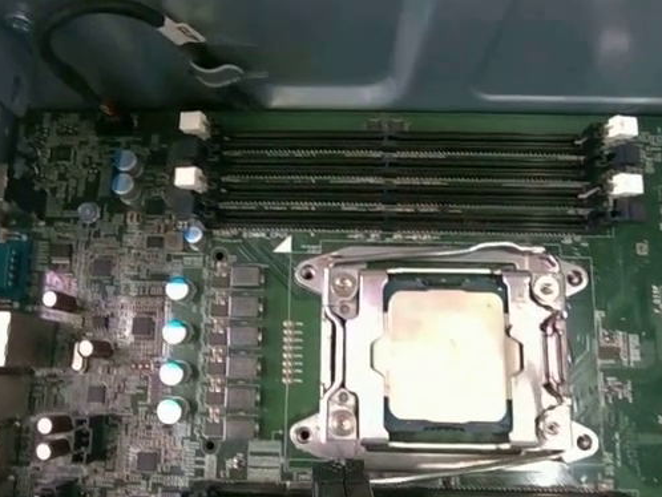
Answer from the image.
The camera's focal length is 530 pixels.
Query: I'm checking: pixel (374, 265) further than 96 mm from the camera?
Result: Yes
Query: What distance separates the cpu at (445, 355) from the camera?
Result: 174 mm
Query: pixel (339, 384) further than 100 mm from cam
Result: Yes
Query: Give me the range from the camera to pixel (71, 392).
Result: 177 mm
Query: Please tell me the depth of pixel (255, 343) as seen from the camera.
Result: 176 mm
